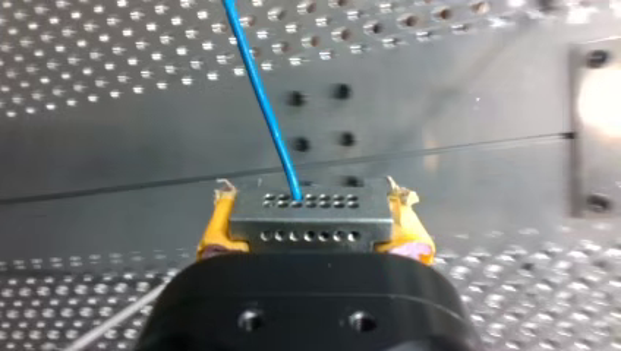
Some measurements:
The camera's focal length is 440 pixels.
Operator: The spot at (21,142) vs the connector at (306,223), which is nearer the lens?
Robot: connector at (306,223)
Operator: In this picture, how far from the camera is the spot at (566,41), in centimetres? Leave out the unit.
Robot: 24.7
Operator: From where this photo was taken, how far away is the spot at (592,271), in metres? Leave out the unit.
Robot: 0.267
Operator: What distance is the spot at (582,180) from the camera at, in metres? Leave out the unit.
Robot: 0.257
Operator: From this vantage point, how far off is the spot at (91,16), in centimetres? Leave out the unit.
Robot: 32.6
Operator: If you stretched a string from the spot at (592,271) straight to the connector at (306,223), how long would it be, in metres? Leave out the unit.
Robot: 0.235
